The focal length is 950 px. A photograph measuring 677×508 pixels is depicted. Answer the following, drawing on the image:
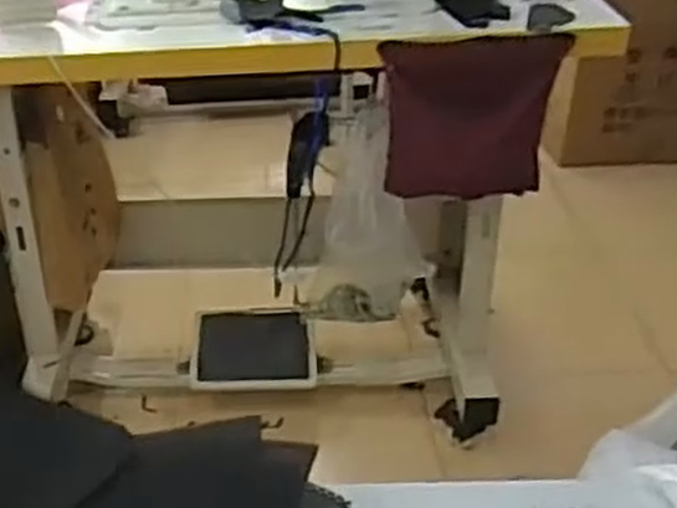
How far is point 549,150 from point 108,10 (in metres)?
1.582

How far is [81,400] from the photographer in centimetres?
185.8

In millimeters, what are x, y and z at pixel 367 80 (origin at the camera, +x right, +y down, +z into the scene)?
(36, -255, 1450)

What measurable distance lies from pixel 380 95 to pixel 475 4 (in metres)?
0.193

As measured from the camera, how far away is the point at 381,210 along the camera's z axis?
1517 millimetres

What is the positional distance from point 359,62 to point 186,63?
0.840 feet

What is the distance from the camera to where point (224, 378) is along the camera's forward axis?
5.979ft

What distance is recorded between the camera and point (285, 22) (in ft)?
4.754

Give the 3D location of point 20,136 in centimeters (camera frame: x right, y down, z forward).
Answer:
(-55.7, -20.8, 161.8)

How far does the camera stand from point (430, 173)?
4.856 ft

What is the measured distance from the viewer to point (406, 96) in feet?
4.667

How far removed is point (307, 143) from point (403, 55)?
0.794 ft

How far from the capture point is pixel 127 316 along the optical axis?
2121 mm

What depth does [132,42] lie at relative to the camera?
1.452m

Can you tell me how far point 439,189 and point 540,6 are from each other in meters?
0.292

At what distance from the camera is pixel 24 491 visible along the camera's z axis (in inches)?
19.83

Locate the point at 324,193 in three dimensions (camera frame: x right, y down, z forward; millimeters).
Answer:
(-27, -97, 1572)
